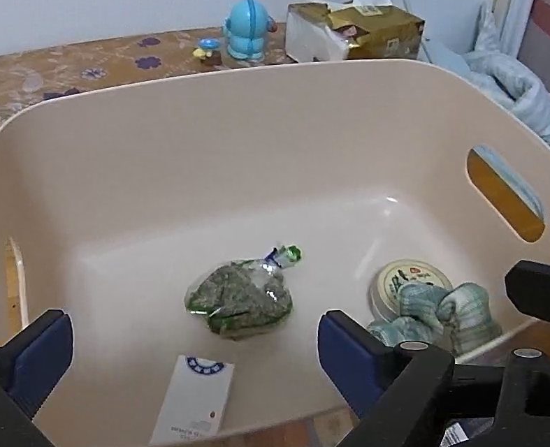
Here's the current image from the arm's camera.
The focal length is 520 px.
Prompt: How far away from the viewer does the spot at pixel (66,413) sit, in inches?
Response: approx. 9.8 in

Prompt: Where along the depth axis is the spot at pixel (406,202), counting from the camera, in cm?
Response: approx. 39.9 cm

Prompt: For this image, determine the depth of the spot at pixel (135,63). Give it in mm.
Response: approx. 542 mm

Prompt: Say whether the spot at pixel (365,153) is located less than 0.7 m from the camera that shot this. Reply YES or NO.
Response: YES

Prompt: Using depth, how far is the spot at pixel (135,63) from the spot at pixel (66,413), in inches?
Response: approx. 16.1 in

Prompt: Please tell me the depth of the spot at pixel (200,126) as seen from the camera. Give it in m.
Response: approx. 0.312 m

